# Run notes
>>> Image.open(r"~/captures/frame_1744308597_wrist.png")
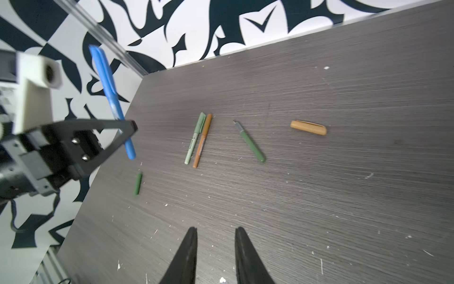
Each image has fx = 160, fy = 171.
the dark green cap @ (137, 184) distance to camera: 0.458 m
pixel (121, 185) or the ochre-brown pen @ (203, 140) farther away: pixel (121, 185)
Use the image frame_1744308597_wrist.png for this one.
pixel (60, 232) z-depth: 0.591 m
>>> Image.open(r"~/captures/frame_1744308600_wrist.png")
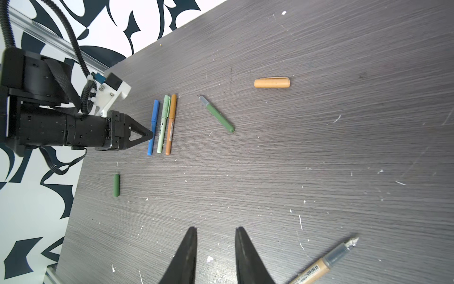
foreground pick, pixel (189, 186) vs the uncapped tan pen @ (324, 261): the uncapped tan pen @ (324, 261)
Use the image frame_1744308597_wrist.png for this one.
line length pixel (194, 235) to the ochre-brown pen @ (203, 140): 0.319 m
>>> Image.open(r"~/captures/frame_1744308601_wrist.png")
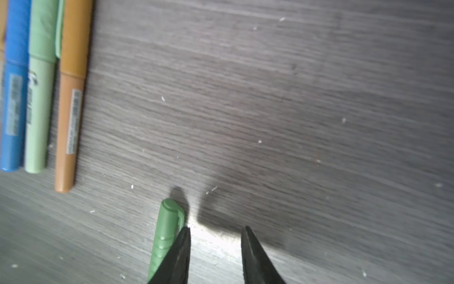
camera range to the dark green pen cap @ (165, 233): 0.101 m
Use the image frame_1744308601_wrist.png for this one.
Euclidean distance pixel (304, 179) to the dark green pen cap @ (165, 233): 0.090 m
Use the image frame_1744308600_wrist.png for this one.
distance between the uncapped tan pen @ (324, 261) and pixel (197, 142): 0.255 m
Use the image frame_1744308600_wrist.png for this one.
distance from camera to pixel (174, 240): 0.304 m
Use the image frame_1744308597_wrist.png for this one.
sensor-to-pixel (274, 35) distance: 0.449 m
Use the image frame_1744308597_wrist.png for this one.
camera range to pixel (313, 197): 0.251 m
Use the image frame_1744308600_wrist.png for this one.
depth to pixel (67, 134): 0.258 m
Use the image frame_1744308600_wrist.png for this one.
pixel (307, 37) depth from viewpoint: 0.261 m
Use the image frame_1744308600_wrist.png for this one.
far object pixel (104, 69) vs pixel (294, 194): pixel (104, 69)
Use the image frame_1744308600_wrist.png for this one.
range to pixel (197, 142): 0.329 m
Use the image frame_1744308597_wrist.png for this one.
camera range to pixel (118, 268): 0.384 m
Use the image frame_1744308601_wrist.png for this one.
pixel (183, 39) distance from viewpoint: 0.096 m
